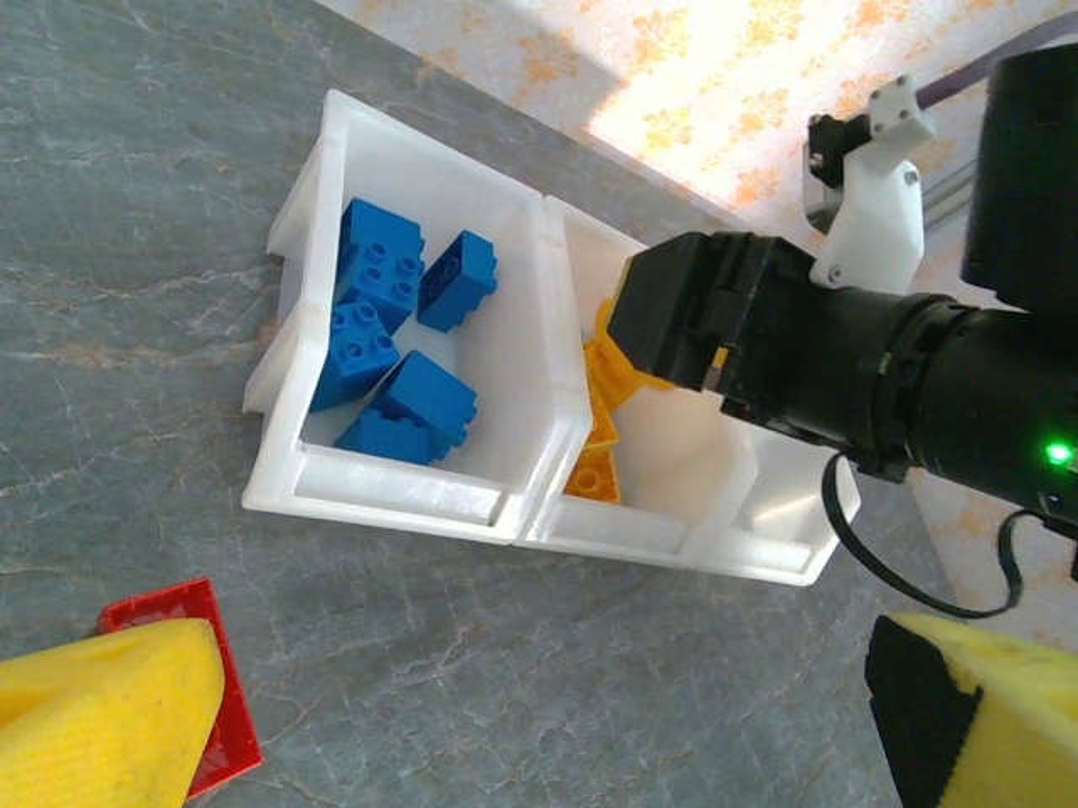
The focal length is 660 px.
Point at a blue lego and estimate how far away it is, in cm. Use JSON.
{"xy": [458, 278], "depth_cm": 33.7}
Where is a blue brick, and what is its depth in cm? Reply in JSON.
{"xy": [425, 394], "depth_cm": 30.4}
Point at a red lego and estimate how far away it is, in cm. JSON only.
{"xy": [233, 753], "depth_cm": 20.9}
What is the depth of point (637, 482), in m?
0.411
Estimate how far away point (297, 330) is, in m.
0.233
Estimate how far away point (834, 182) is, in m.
0.253
